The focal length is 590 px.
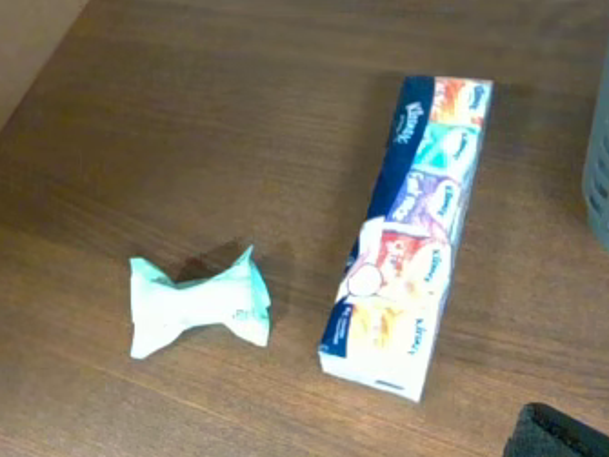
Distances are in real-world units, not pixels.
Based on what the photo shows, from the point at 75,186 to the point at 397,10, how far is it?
1.300 ft

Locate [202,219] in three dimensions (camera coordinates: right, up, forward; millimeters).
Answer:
(-98, 9, 556)

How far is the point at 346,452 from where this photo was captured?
436mm

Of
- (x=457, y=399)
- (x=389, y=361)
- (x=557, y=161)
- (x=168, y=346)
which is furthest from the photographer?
(x=557, y=161)

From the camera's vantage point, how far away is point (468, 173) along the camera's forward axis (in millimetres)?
482

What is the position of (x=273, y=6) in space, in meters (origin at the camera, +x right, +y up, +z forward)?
(-0.038, 0.260, 0.695)

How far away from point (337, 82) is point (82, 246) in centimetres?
30.7

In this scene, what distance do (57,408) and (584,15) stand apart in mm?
617

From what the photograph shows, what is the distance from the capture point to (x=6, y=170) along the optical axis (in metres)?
0.629

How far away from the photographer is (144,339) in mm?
481

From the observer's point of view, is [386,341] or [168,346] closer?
[386,341]

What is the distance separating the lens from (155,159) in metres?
0.604

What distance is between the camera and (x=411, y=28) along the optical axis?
2.106 ft

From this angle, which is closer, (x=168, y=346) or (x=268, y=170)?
(x=168, y=346)

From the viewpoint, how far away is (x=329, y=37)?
655 millimetres

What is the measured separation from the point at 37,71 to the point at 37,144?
11.8 centimetres

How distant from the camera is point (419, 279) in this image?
0.434m

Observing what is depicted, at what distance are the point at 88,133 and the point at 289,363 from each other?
0.354m

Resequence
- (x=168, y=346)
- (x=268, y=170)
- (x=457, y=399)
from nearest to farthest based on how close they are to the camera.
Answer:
(x=457, y=399) < (x=168, y=346) < (x=268, y=170)

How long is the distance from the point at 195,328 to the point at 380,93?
29.5cm

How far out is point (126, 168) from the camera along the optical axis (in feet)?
1.980

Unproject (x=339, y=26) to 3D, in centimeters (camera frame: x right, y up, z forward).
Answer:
(3.6, 22.2, 66.1)

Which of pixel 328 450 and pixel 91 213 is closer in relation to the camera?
pixel 328 450
